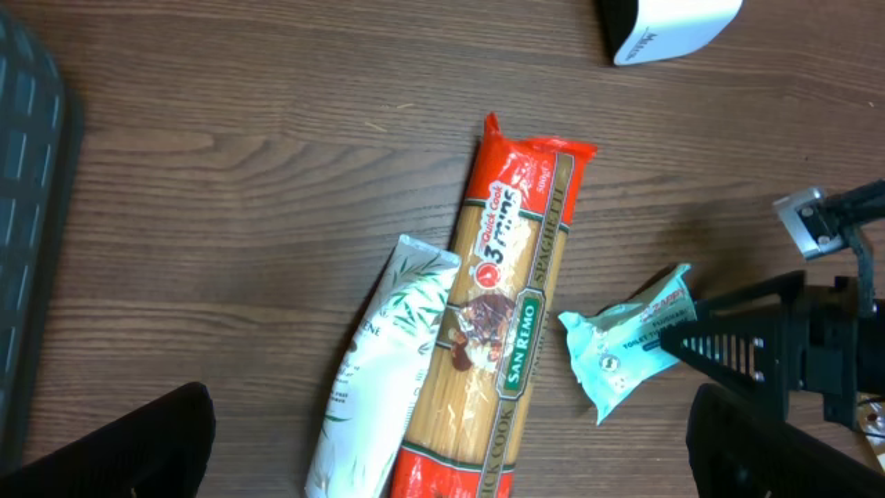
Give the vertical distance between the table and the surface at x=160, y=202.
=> 0.000 meters.
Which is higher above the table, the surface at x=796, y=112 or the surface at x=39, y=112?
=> The surface at x=39, y=112.
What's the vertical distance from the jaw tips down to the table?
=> 0.248 meters.
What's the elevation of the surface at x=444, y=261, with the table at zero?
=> 0.048 meters.
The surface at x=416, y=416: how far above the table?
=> 0.022 meters.
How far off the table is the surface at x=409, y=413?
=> 0.027 meters.
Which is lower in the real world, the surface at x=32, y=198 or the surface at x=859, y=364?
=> The surface at x=32, y=198.
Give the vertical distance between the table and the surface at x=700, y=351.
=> 0.073 meters.
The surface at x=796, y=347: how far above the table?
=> 0.127 meters.
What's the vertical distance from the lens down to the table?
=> 0.344 meters.
